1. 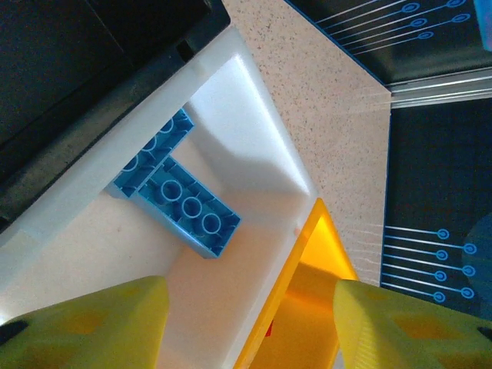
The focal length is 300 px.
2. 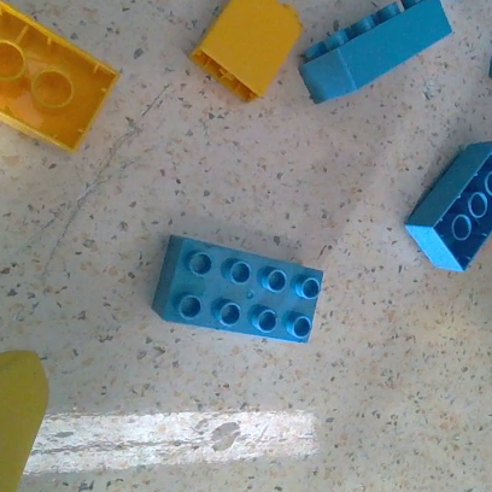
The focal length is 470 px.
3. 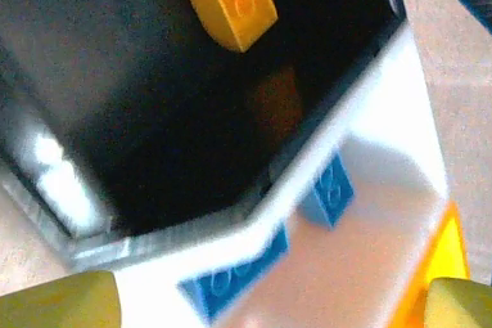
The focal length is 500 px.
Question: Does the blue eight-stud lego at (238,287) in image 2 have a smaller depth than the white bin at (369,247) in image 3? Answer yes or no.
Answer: Yes.

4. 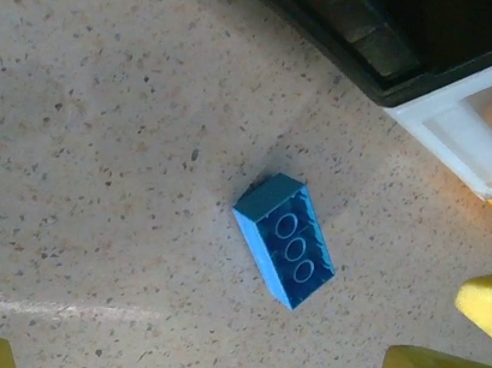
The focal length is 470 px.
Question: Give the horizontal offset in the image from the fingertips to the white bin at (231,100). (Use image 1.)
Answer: Left 1.1 centimetres.

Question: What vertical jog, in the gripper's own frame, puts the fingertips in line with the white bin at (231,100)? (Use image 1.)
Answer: Up 3.9 centimetres.

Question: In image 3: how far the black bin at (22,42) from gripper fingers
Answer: 14.3 centimetres.

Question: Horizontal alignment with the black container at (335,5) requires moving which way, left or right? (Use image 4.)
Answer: Right.

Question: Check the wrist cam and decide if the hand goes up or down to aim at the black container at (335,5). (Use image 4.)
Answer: Up.

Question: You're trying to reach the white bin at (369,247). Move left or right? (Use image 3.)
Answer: Right.

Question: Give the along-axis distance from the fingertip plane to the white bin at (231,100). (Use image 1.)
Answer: 9.8 centimetres.

